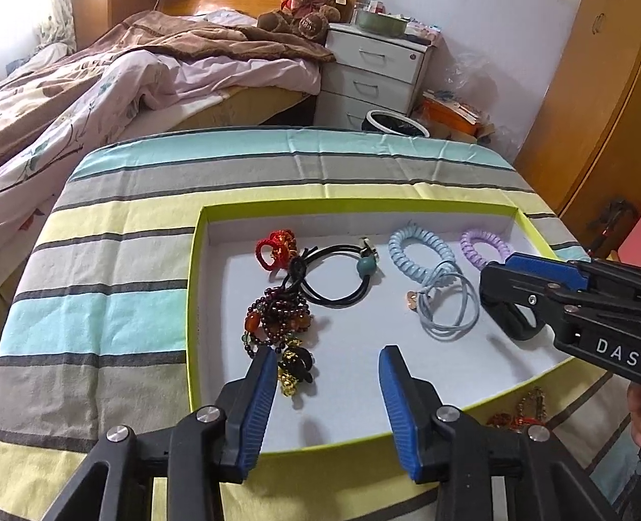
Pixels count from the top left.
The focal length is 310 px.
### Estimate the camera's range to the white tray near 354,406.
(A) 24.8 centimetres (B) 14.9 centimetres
(B)

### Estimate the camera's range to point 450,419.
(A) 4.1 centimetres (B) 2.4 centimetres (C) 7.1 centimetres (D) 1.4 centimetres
(C)

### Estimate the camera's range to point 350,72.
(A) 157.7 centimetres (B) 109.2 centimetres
(B)

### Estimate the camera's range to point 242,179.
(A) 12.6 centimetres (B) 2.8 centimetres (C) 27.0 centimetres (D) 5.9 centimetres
(C)

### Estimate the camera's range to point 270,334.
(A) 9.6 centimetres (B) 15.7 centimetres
(B)

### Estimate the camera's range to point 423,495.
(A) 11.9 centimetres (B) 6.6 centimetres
(A)

